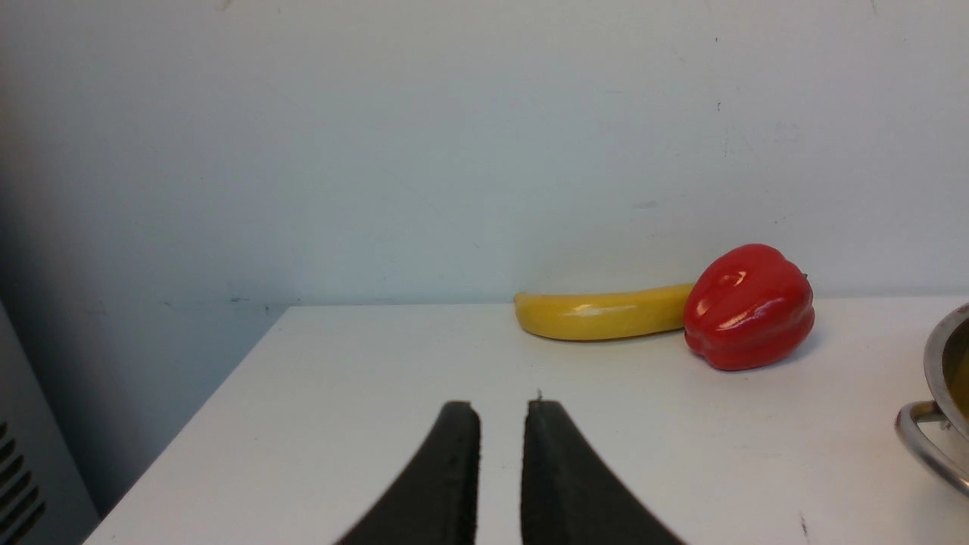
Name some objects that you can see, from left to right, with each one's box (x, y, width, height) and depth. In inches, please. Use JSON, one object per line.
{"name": "yellow banana", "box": [514, 284, 179, 57], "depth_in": 20.3}
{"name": "red bell pepper", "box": [684, 244, 131, 127], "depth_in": 17.9}

